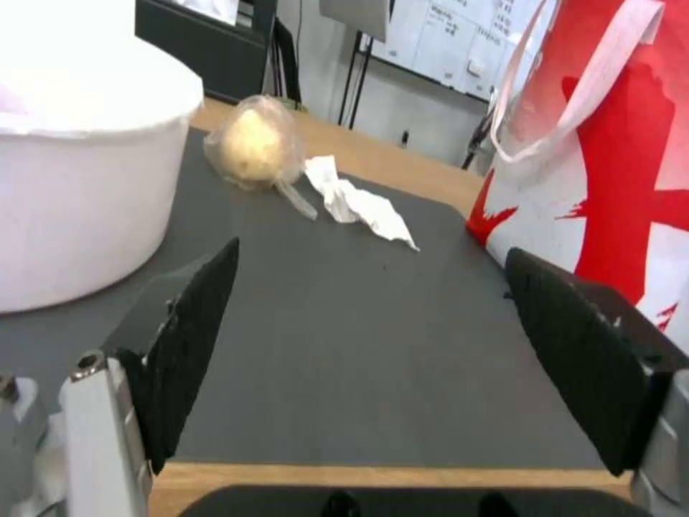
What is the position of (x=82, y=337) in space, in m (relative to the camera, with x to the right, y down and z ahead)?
(-0.147, 0.033, 0.196)

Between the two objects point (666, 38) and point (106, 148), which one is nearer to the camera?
point (106, 148)

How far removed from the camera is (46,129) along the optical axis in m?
0.145

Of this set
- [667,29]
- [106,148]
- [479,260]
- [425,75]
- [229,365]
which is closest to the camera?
[106,148]

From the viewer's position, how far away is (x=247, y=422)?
19.3 cm

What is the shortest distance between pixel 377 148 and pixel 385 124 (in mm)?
2748

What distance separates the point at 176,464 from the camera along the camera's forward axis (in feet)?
0.544

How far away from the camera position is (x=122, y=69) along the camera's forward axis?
0.994 ft

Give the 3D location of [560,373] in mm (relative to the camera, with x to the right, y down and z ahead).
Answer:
(61, 24, 97)

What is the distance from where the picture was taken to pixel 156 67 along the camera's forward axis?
0.967 feet

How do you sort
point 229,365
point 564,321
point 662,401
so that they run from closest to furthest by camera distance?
1. point 662,401
2. point 564,321
3. point 229,365

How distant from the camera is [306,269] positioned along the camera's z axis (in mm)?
319

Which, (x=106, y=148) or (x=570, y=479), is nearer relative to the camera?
(x=106, y=148)

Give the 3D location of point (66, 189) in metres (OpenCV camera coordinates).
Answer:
(-0.133, -0.026, 0.166)

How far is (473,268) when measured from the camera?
1.472ft

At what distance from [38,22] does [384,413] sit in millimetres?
360

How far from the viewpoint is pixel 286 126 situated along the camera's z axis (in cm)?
40.6

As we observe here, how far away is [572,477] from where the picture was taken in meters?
0.245

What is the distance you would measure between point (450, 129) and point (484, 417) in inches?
141.25

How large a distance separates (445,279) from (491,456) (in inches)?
7.28

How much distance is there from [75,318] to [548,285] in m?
0.240

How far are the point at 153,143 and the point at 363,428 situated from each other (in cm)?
17.7
